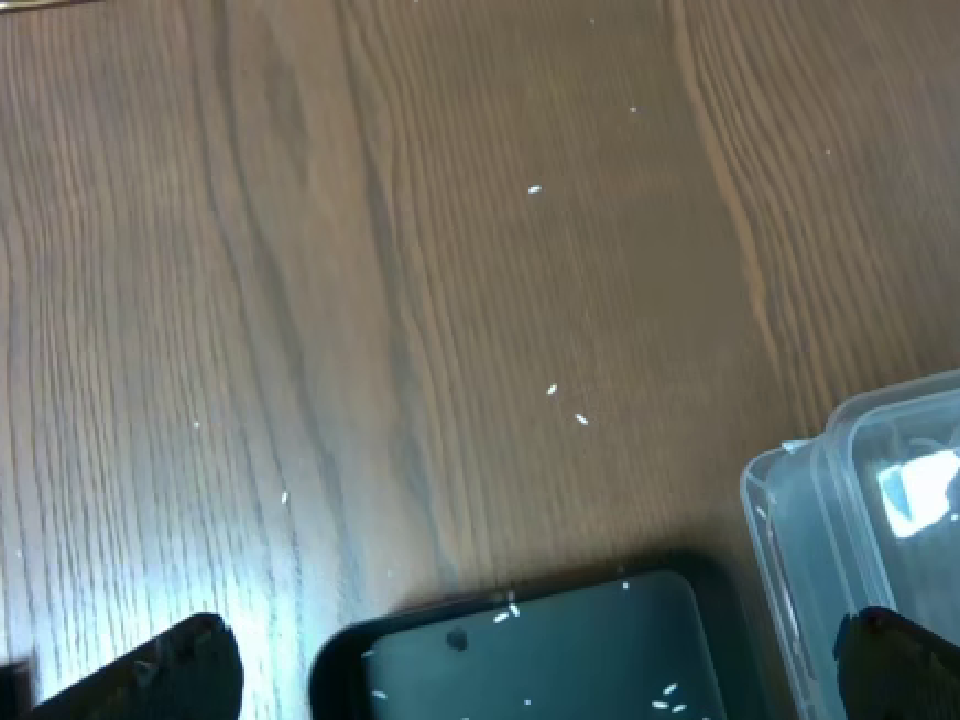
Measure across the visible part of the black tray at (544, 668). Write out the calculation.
Actual span ≈ 20.6 cm
Edge pixels: (311, 674), (758, 674)
Span in the image = 758 - 311 = 447 px
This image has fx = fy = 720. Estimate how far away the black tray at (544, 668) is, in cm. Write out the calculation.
Depth = focal length · actual span / span in the image = 720 · 20.6 / 447 = 33.2 cm
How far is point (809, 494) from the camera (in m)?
0.316
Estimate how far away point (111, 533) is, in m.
0.331
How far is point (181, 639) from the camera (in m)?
0.085
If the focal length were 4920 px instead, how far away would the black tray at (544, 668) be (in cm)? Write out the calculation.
Depth = focal length · actual span / span in the image = 4920 · 20.6 / 447 = 226.7 cm
